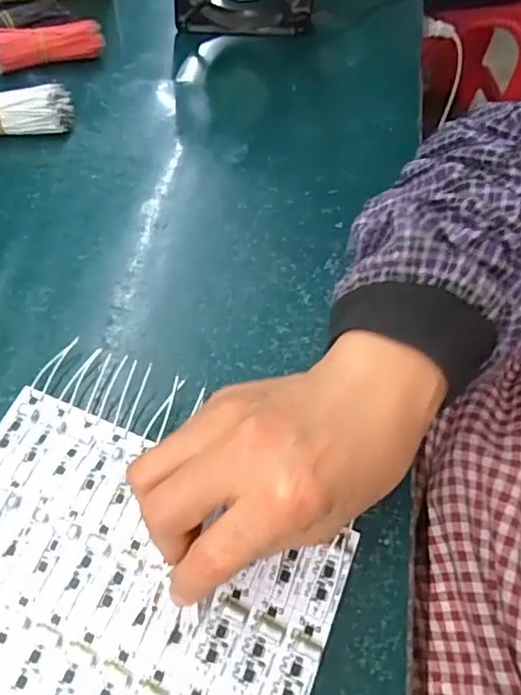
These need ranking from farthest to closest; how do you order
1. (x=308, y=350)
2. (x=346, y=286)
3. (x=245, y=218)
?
(x=245, y=218) > (x=308, y=350) > (x=346, y=286)

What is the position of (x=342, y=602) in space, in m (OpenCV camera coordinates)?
(0.037, 0.121, 0.277)

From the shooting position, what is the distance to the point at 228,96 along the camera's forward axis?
1.652 feet

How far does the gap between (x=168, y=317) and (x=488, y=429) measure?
207 millimetres

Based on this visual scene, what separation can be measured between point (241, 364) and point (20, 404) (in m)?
0.129

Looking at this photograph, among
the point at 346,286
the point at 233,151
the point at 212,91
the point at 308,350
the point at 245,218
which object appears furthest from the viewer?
the point at 212,91

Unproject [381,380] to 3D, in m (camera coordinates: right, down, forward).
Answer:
(0.049, 0.014, 0.255)

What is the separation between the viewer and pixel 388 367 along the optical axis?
0.850 ft

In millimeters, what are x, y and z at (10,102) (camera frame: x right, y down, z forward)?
(-193, -187, 426)

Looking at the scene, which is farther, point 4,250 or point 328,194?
point 328,194

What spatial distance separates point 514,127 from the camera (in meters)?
0.336

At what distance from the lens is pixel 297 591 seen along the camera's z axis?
27.6cm

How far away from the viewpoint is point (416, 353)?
0.868 feet

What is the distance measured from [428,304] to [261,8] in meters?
0.378

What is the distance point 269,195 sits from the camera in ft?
1.388

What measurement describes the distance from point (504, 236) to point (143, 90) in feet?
1.082

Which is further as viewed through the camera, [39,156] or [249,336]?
[39,156]

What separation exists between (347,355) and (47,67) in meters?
0.395

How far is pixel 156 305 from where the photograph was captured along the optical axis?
361 millimetres

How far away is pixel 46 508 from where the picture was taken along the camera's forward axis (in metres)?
0.279

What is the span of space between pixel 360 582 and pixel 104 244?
260 millimetres

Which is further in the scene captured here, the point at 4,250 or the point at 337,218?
the point at 337,218

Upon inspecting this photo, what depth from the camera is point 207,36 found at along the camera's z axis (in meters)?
0.534
